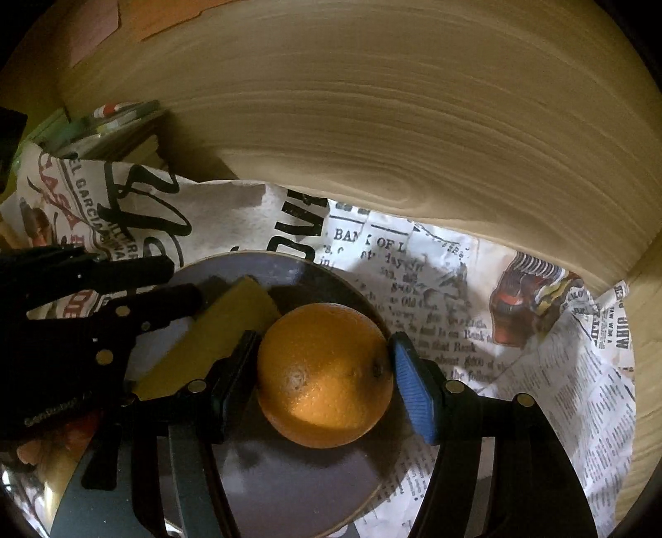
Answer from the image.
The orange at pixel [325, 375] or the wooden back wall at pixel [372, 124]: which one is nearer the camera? The orange, I think.
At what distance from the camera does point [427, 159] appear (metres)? Looks like 0.155 m.
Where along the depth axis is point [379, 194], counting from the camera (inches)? Approximately 7.6 in.
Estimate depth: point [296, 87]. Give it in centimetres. Somewhere near 14.3 cm.
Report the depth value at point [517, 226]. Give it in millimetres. It's 160 mm away.
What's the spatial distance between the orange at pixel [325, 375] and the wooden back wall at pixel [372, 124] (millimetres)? ~155 mm
